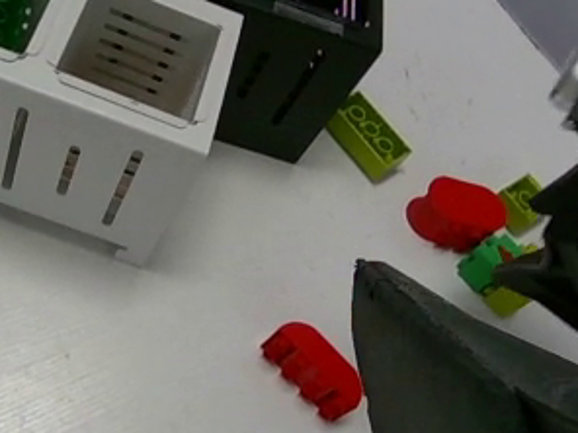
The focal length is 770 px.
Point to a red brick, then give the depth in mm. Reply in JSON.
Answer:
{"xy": [311, 369], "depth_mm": 464}

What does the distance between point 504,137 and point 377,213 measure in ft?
0.543

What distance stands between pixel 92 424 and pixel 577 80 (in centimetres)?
29.8

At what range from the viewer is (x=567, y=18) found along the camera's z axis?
0.798 meters

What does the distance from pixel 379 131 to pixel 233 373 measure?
0.743ft

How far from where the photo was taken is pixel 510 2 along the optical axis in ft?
2.749

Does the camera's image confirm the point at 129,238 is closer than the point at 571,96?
No

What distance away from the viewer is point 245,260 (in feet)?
1.686

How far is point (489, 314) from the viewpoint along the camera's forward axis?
22.73 inches

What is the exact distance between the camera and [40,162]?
0.402 meters

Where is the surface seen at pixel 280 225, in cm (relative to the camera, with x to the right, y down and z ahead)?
(-0.7, 0.6, 54.1)

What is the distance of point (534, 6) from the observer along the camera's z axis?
82.1 cm

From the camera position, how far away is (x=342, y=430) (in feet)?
1.586

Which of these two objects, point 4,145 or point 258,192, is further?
point 258,192

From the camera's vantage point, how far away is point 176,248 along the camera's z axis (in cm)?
49.6

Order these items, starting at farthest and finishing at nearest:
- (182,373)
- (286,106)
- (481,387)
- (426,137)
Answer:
(426,137), (286,106), (182,373), (481,387)

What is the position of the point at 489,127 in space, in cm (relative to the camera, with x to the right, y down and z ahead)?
(16.6, -7.6, 68.0)

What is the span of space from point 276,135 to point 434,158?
0.498ft
